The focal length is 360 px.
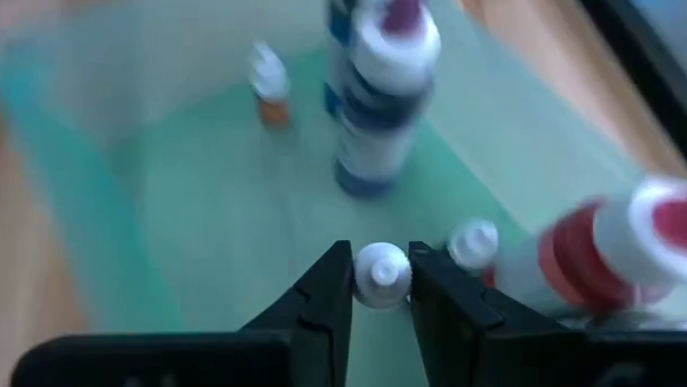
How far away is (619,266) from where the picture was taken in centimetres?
9.4

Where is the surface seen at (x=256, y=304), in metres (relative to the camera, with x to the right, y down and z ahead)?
(-0.041, 0.052, 0.171)

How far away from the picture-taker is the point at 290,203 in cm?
19.4

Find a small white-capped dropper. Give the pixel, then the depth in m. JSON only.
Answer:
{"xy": [381, 274], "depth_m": 0.092}

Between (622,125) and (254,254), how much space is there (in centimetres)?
24.2

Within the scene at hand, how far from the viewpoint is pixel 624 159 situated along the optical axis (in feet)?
0.722

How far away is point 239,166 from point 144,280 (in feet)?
0.241

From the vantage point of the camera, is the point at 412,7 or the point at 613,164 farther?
the point at 613,164

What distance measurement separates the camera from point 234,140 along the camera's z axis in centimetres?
20.8

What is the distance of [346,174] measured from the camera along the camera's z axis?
182mm

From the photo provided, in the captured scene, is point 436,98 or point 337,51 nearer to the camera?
point 337,51

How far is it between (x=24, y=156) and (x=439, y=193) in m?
0.226

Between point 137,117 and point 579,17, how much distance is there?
1.047ft

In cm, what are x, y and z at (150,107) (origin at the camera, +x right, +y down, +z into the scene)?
(-11.3, -5.1, 21.4)

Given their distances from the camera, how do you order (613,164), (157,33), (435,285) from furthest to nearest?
(157,33), (613,164), (435,285)

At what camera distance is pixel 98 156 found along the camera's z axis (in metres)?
0.198

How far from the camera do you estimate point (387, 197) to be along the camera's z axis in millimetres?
200

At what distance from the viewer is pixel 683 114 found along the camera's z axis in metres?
0.222
